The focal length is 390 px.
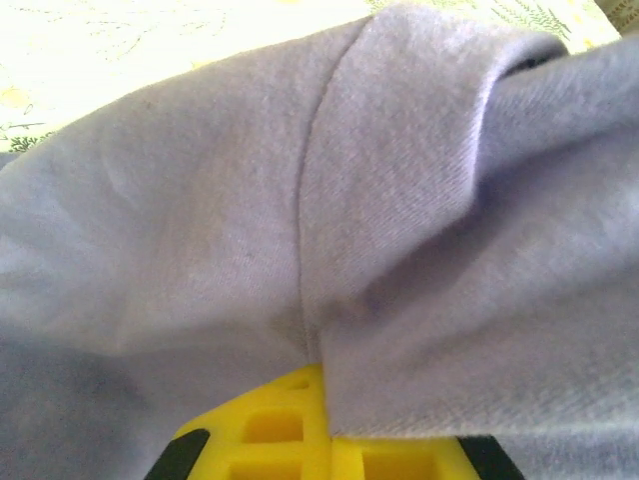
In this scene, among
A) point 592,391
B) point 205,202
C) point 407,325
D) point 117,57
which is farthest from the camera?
point 117,57

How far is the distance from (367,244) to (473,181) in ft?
0.072

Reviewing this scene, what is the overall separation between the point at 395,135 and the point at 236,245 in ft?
0.146

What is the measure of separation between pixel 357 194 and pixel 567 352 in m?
0.042

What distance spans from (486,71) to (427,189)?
0.021 metres

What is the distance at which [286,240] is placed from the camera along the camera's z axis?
0.281 ft

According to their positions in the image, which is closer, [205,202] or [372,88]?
[372,88]

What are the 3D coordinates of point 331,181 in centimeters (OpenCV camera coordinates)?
(0.2, -1.2, 7.6)

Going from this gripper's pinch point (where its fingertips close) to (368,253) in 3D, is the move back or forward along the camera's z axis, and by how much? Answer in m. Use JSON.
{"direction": "back", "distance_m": 0.018}

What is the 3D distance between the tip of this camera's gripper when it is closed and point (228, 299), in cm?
3.3

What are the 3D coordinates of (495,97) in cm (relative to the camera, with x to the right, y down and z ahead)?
(2.8, -2.3, 6.2)

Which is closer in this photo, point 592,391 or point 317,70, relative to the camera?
point 592,391

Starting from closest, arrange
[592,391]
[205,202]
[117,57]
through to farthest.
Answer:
1. [592,391]
2. [205,202]
3. [117,57]

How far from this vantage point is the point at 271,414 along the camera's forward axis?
72mm

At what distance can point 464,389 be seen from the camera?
0.056 metres

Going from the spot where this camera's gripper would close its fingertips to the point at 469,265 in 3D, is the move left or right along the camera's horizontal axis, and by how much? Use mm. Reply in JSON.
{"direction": "right", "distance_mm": 23}

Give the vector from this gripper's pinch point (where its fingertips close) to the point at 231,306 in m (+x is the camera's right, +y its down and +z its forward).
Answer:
(-0.025, -0.018, 0.005)

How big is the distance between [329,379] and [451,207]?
0.129 feet

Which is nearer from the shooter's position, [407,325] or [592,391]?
[592,391]

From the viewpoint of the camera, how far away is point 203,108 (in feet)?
0.294

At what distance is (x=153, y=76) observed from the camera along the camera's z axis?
23.5 centimetres

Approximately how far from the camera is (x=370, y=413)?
63 millimetres

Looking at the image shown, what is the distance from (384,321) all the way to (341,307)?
0.036ft

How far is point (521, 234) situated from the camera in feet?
0.200

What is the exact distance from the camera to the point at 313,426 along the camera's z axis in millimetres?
65

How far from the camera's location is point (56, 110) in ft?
0.676

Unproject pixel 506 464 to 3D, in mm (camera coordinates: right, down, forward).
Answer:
(26, 32, 55)
